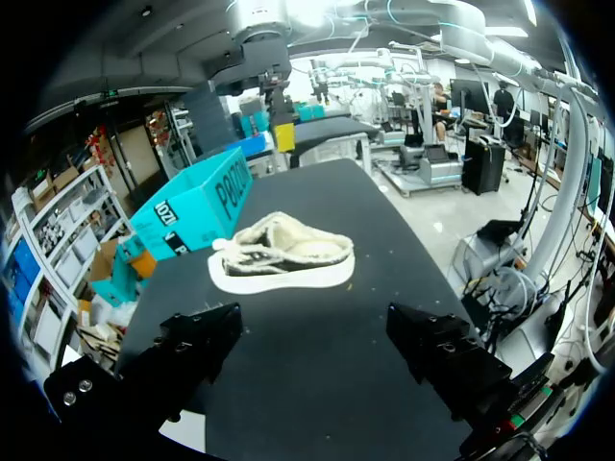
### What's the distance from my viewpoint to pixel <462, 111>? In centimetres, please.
The depth is 138.2 cm.

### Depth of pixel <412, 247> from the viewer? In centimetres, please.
It's about 33.8 cm away.

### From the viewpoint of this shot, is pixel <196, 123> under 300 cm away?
Yes

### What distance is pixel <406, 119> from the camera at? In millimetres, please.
Around 2886 mm.

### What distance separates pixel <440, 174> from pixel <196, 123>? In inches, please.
That's roughly 93.1 in.

